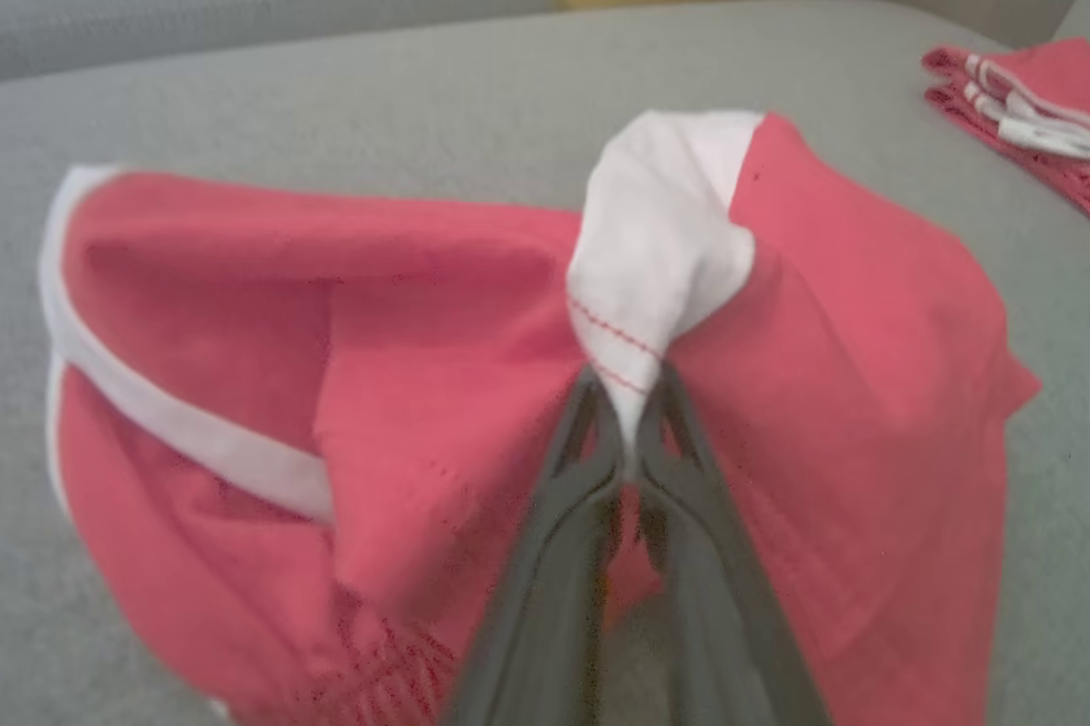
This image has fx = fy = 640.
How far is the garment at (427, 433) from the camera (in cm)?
13.2
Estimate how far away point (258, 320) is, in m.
0.119
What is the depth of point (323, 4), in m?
0.444
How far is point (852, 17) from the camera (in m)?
0.500
